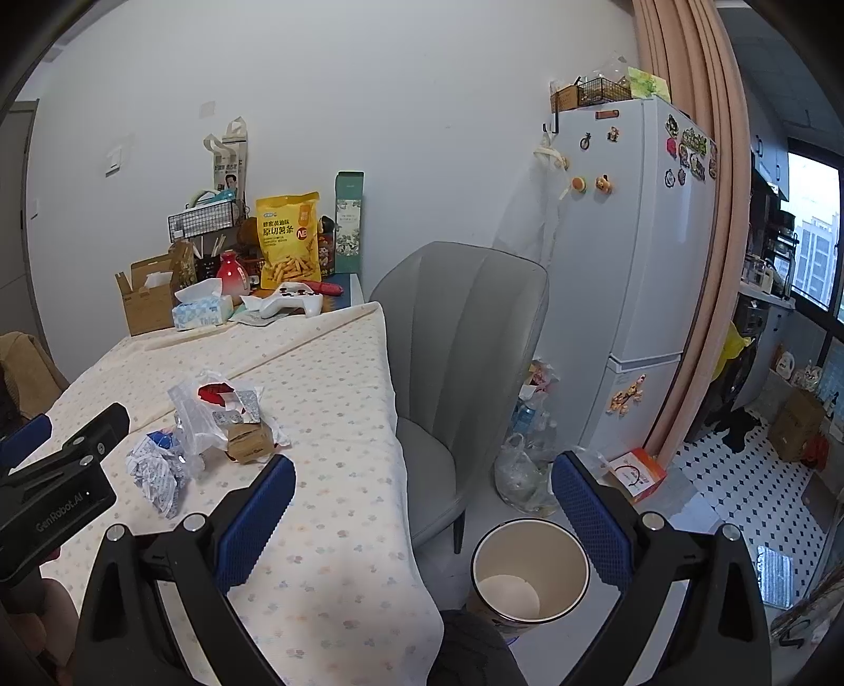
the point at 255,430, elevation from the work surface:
1.7 inches
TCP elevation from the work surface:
6.7 inches
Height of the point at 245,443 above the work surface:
1.4 inches
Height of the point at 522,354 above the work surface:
1.0 inches
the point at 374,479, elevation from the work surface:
0.0 inches
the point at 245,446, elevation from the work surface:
1.3 inches
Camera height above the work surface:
10.4 inches
